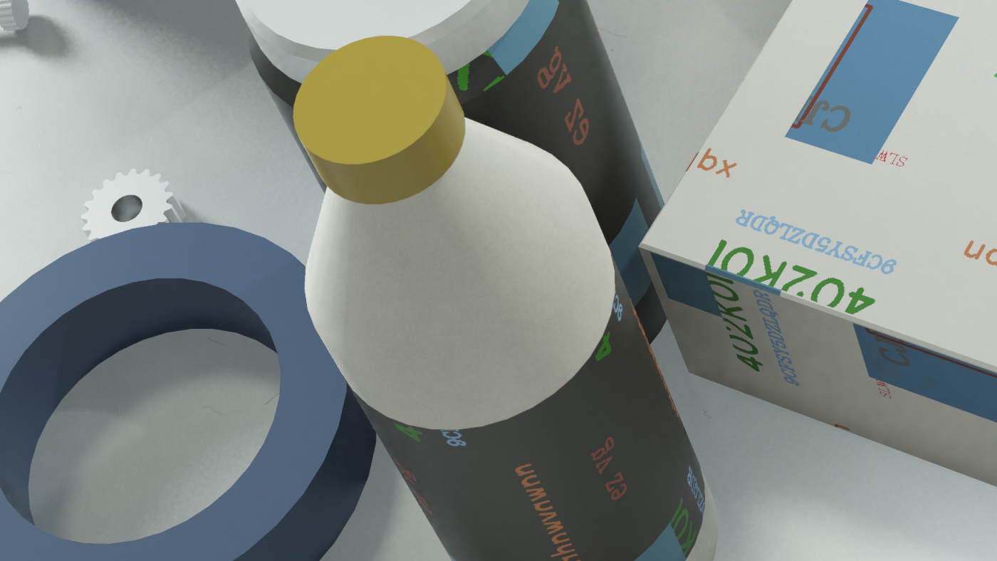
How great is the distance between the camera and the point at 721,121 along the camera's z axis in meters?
0.650

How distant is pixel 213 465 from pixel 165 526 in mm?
19

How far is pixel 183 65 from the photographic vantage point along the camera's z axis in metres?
0.784

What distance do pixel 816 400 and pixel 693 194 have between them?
0.058 m

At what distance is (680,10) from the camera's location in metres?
0.746

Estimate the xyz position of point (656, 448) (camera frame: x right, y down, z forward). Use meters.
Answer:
(0.034, 0.036, 0.606)

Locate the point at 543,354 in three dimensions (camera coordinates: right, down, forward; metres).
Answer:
(0.009, 0.014, 0.553)

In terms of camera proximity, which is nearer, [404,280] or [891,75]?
[404,280]

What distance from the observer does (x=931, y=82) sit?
2.100ft

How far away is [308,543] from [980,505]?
159 mm

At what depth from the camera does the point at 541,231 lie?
1.797 feet

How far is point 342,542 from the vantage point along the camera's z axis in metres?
0.682

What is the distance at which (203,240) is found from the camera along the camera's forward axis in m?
0.714

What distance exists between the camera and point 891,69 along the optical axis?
645mm

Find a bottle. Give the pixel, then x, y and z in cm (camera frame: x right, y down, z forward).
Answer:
(488, 326), at (-0.2, 0.9, 54.5)

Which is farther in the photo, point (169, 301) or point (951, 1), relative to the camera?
point (169, 301)

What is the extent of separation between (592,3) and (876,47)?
0.407 feet

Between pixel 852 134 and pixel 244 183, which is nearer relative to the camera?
pixel 852 134
